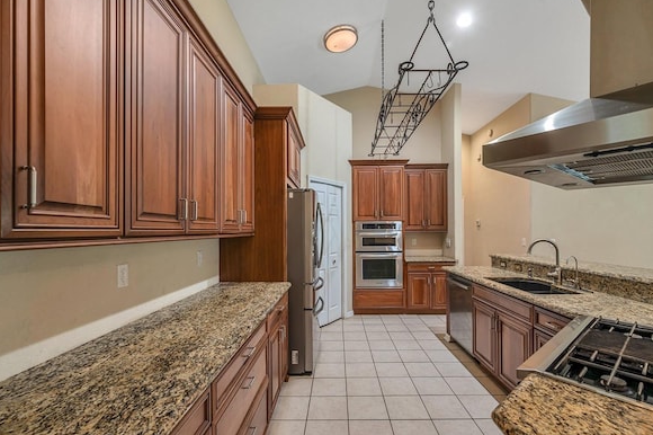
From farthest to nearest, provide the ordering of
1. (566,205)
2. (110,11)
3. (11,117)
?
(566,205) → (110,11) → (11,117)

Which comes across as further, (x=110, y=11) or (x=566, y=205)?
(x=566, y=205)

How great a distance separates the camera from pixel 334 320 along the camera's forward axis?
14.5 feet

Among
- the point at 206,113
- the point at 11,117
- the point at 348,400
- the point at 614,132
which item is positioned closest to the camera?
the point at 11,117

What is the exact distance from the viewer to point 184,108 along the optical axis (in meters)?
1.48

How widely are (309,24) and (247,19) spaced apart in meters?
0.69

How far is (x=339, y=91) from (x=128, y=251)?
4925mm

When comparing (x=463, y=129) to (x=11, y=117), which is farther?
(x=463, y=129)

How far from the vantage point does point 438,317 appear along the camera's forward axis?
15.0 feet

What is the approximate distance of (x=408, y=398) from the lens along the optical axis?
2340 millimetres

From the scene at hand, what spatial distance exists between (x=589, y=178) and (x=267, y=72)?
383 centimetres

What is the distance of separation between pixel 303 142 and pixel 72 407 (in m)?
3.29

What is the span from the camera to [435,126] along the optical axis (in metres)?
5.46

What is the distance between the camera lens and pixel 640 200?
394 cm

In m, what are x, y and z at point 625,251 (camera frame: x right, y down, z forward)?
(4.28, 0.50, 3.98)

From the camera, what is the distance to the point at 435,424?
2.02 meters

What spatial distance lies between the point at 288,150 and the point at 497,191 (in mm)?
4137

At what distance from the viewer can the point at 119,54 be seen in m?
1.05

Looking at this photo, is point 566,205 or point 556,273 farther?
point 566,205

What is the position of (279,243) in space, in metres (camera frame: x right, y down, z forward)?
(-0.42, 0.24, 2.62)

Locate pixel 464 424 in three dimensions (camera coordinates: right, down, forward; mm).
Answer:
(1003, 1499, 2021)

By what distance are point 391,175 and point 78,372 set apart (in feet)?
14.7

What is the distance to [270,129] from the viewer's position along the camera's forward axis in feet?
8.89
